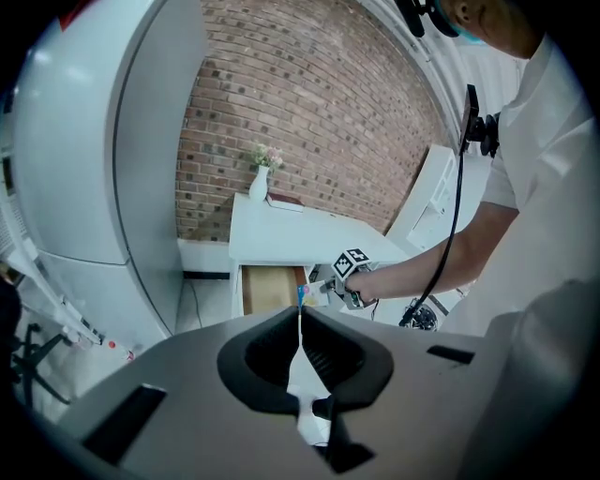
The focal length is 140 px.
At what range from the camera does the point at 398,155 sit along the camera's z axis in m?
1.162

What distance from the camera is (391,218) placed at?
1713mm

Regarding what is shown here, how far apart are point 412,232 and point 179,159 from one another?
2922 mm

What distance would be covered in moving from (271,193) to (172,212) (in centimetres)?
61.8

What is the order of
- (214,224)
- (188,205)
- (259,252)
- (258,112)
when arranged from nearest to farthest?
(259,252)
(258,112)
(188,205)
(214,224)

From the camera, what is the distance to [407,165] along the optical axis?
1.283 meters

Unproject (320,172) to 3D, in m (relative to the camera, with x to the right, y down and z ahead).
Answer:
(0.141, -0.504, 0.996)

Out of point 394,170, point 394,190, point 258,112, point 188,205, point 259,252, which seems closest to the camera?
point 259,252

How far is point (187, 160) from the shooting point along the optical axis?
0.623 m

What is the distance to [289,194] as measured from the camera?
3.305ft

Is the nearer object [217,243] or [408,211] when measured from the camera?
[217,243]

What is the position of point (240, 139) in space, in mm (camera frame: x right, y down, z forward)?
(-351, -580, 684)

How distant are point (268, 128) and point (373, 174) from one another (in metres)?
1.004

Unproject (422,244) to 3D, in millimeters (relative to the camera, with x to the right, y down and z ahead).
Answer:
(1710, 68, 1650)

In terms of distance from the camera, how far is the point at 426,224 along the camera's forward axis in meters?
1.831

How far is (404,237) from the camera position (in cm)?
152.8

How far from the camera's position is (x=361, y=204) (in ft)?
4.434

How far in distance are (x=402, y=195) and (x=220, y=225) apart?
2.006 metres

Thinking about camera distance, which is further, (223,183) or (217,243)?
(217,243)

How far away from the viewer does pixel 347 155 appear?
3.241ft

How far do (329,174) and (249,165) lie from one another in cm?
59.0

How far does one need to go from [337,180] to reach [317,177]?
0.196 meters

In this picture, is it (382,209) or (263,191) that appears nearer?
(263,191)
